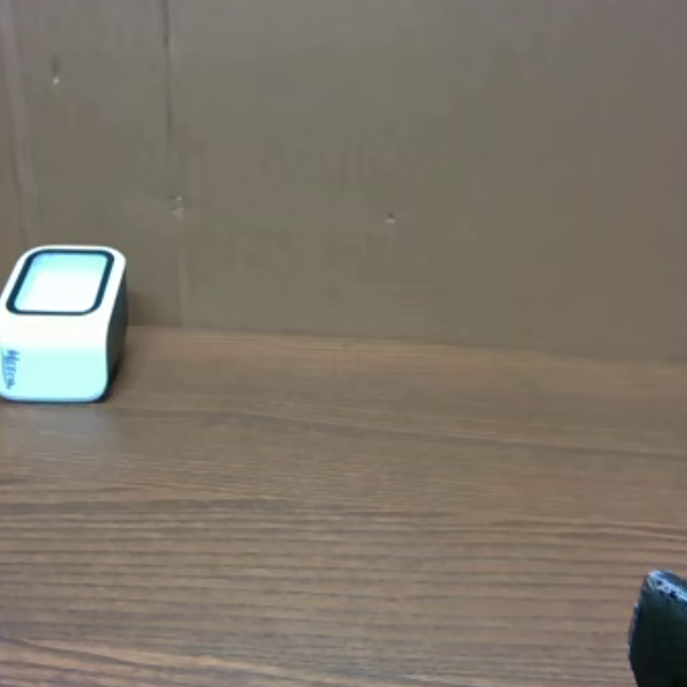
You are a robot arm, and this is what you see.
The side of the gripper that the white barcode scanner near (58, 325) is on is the left.
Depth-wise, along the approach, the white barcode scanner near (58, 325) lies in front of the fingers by 38.3 cm.
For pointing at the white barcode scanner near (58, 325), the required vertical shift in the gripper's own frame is down.
